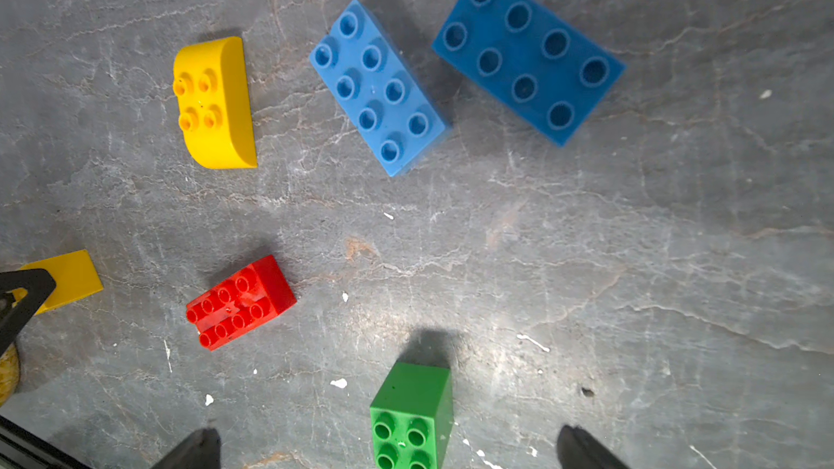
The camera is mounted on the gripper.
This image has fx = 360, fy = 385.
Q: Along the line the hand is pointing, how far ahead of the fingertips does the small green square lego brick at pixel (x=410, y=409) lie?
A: About 55 mm.
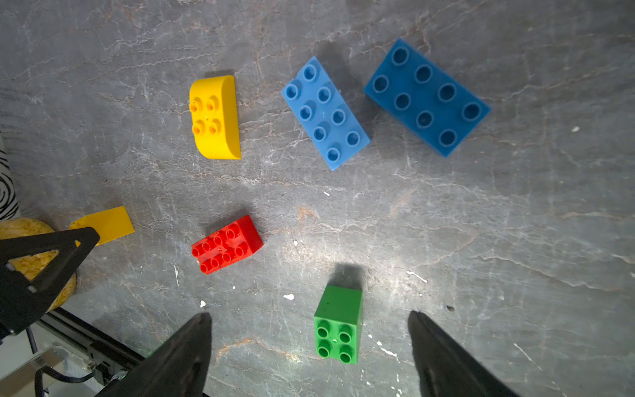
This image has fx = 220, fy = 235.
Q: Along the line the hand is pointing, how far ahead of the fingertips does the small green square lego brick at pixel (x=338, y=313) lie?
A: About 50 mm.
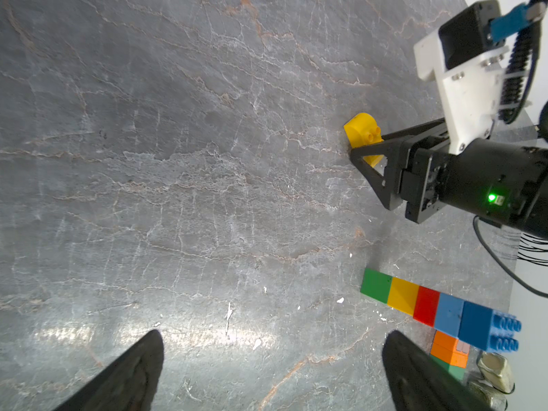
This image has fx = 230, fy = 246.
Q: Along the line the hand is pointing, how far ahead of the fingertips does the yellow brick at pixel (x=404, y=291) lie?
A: About 127 mm.
